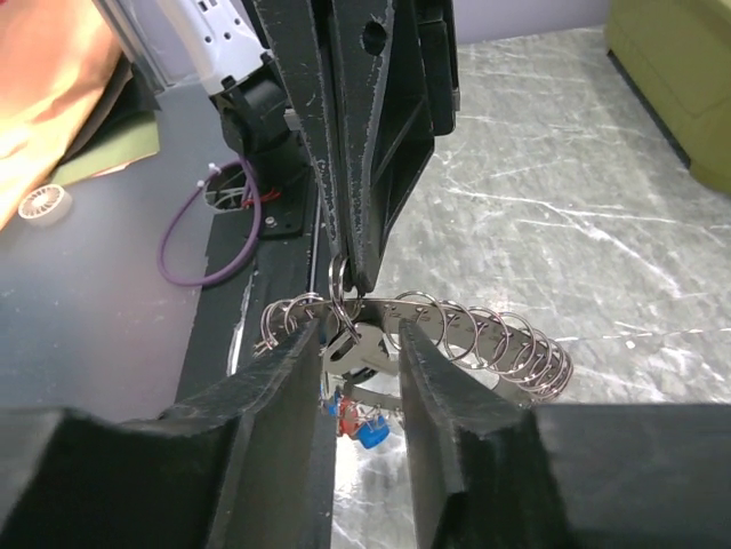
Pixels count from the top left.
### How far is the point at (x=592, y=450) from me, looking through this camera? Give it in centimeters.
3.2 centimeters

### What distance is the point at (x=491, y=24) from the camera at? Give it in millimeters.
696 millimeters

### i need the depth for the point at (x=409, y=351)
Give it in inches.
4.4 inches

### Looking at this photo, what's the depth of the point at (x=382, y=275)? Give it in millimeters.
465 millimeters

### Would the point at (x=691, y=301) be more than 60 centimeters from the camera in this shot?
no

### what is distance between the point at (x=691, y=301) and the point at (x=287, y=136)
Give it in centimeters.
43.6 centimeters

